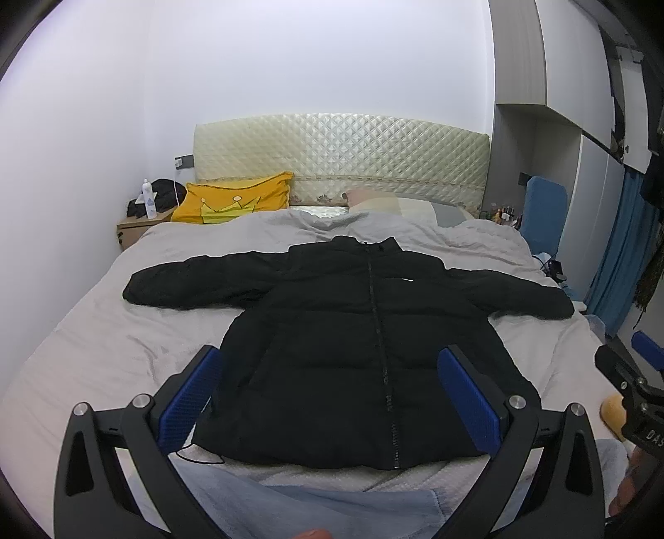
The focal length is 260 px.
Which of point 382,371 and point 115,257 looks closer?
point 382,371

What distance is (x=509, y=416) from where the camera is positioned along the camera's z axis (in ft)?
0.192

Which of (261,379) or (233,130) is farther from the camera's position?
(233,130)

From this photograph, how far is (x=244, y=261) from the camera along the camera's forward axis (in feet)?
2.108

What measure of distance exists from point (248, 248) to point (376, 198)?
0.652 meters

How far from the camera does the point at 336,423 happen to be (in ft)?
0.957

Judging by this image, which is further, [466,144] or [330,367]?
[466,144]

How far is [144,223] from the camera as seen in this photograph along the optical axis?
3.552ft

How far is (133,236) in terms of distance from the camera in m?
1.107

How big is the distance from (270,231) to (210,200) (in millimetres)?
517

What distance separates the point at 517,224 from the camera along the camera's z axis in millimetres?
1263

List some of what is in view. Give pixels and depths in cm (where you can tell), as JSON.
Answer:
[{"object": "quilted headboard", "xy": [340, 158], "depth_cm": 124.5}, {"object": "grey bed sheet", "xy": [96, 344]}, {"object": "yellow pillow", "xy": [233, 203], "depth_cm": 113.1}, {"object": "bedside table", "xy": [137, 228], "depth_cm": 109.1}, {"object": "black puffer jacket", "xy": [357, 332], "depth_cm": 46.0}, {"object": "pale pillow", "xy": [407, 207], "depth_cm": 108.0}]

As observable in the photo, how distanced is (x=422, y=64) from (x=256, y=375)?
161.0 centimetres

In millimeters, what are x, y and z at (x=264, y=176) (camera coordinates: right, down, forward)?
(-350, -528, 1278)

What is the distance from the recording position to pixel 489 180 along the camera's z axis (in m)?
1.267

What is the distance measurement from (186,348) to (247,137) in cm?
115.6

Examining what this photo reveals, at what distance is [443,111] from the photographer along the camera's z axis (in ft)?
3.741

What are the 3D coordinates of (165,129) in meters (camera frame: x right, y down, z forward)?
(-1.052, -0.920, 1.187)
